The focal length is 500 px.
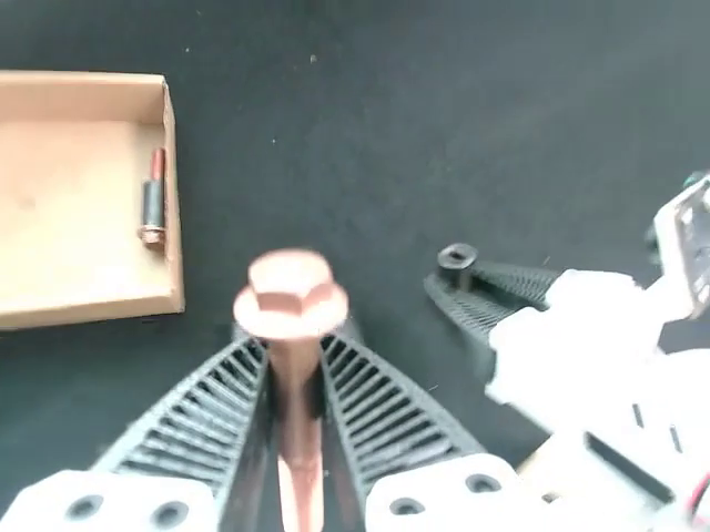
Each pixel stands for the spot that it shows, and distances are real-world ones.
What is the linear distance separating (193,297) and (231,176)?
9.6cm

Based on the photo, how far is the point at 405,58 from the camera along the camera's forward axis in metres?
0.446

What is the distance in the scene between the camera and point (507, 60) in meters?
0.465

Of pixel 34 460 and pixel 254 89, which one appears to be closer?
pixel 34 460

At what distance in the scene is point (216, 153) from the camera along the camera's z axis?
0.374m

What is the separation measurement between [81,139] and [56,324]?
0.440 feet

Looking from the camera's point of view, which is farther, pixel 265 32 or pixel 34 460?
pixel 265 32

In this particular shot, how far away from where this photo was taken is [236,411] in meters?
0.094

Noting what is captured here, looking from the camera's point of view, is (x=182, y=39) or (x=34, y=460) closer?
(x=34, y=460)

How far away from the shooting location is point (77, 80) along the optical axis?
0.343 metres

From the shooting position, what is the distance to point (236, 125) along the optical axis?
38.7 centimetres

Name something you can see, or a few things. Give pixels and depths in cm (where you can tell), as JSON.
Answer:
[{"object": "box", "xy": [67, 188], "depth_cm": 33.8}, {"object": "copper bolt", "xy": [291, 300]}]

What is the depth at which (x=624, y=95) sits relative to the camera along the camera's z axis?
0.472 m

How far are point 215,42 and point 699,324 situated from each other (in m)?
0.442

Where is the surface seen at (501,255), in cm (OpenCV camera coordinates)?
(12.0, -0.2, 38.1)

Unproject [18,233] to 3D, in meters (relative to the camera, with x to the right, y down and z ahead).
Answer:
(-0.204, -0.015, 0.318)

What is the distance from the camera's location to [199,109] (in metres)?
0.387

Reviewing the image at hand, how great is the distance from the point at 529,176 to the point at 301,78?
0.205 m
